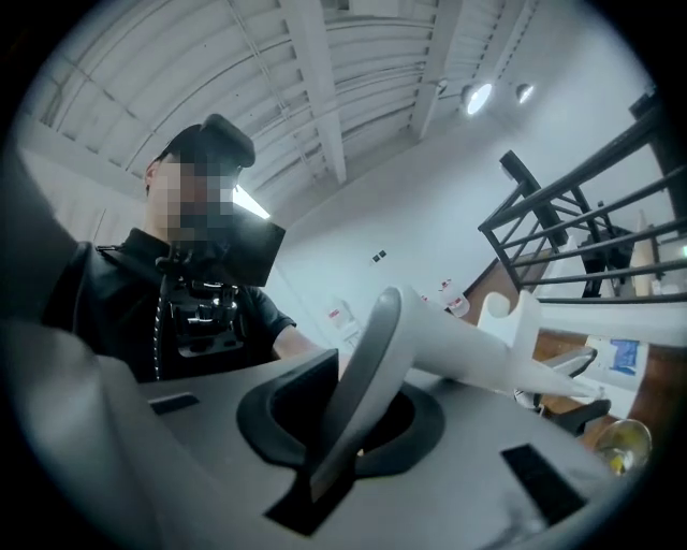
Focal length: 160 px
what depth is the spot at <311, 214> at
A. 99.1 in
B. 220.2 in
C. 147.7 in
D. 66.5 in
A
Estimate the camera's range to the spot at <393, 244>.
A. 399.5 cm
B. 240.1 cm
B
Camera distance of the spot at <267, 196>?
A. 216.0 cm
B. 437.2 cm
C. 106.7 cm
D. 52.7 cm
A
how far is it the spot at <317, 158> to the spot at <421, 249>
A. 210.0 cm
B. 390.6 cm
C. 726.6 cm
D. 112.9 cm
A
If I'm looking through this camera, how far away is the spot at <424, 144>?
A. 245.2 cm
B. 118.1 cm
A
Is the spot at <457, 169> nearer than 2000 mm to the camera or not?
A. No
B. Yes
A
